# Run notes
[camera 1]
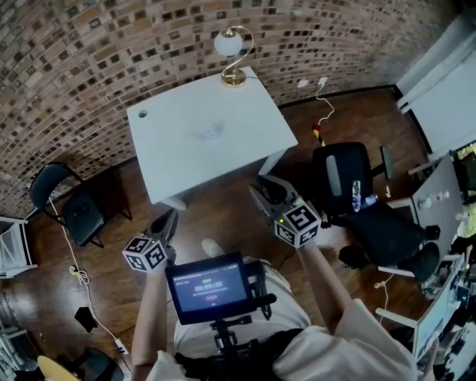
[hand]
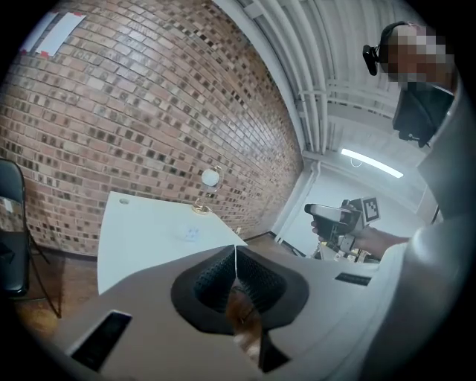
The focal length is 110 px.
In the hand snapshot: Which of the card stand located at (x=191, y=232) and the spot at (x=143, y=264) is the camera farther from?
card stand located at (x=191, y=232)
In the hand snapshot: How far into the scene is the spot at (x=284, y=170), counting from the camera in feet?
7.0
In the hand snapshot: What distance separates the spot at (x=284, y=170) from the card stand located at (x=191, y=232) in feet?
6.9
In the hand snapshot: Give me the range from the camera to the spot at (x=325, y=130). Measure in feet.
5.1
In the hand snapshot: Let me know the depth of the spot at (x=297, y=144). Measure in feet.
7.1
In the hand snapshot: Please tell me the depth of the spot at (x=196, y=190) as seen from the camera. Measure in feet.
3.1
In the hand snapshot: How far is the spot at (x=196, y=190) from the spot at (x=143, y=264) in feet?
2.4
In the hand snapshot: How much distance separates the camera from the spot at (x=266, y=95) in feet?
3.3
